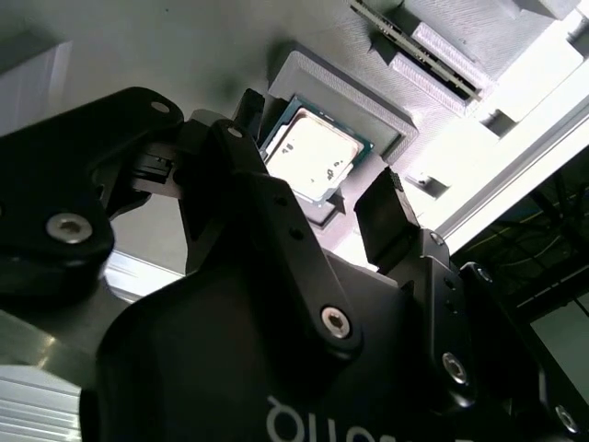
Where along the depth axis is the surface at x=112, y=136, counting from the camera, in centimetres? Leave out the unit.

8.5

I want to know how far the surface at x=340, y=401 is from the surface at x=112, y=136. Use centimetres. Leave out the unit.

7.5

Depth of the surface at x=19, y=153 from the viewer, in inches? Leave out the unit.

2.7

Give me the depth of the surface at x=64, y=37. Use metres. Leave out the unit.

0.127

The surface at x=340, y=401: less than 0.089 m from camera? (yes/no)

Yes.

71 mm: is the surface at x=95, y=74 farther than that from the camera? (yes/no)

Yes.

